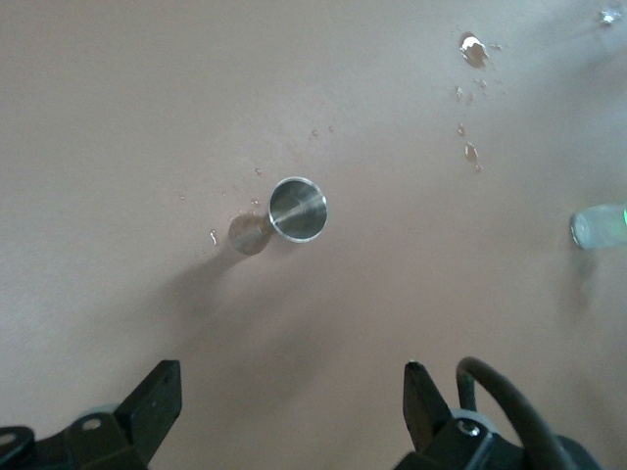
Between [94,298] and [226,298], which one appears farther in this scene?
[226,298]

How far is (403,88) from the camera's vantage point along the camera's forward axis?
516 mm

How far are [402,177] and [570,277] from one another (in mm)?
389

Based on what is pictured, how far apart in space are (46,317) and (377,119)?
406 millimetres

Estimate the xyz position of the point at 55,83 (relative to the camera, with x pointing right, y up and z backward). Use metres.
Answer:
(-0.219, 0.131, -0.316)

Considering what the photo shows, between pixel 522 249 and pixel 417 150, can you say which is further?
pixel 522 249

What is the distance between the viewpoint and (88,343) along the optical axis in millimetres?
300

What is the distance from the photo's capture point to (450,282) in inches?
19.83

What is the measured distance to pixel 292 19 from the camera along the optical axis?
1.454ft

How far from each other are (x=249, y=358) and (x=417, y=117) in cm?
38.3

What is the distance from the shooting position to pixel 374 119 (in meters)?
0.482

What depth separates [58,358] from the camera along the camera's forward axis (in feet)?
0.948

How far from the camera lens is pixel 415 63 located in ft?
1.760

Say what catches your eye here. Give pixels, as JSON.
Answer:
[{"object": "jigger", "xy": [294, 210]}]

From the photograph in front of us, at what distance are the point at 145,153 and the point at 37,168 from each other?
0.083 m

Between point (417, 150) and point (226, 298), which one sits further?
point (417, 150)

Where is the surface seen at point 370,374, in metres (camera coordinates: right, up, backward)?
(0.060, -0.151, -0.422)

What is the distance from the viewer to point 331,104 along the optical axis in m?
0.453
